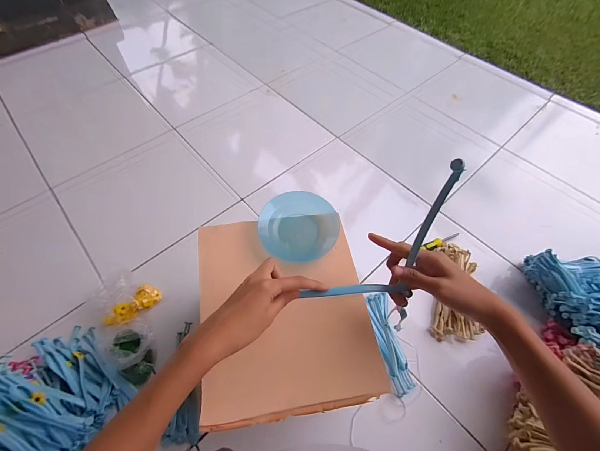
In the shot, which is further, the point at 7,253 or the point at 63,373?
the point at 7,253

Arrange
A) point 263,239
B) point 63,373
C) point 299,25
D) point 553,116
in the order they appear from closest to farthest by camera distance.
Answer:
1. point 263,239
2. point 63,373
3. point 553,116
4. point 299,25

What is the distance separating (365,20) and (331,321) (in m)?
1.457

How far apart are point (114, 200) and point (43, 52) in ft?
2.943

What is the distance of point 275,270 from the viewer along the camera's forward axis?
33.4cm

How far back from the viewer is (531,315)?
2.121ft

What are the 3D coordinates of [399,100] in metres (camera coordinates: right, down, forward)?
(0.392, -0.490, 1.067)

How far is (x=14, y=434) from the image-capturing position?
42.0 cm

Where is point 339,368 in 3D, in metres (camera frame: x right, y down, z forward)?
(0.056, 0.201, 0.381)

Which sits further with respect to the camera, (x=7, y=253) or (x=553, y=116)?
(x=553, y=116)

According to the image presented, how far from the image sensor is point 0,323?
0.709 m

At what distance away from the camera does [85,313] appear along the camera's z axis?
0.599m

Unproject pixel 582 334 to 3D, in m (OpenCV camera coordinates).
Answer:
(0.512, 0.198, 0.493)

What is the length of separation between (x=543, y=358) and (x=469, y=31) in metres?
2.167

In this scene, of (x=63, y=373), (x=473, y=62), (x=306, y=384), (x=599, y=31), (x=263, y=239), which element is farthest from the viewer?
(x=599, y=31)

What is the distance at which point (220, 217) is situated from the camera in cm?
73.9

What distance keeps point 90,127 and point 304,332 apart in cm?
130.5

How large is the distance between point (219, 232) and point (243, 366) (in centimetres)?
20.5

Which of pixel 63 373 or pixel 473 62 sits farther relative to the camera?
pixel 473 62

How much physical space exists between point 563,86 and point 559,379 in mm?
1945

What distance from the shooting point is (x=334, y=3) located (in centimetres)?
137.3

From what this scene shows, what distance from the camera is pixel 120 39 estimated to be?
1.273 m

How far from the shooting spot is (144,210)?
2.417ft
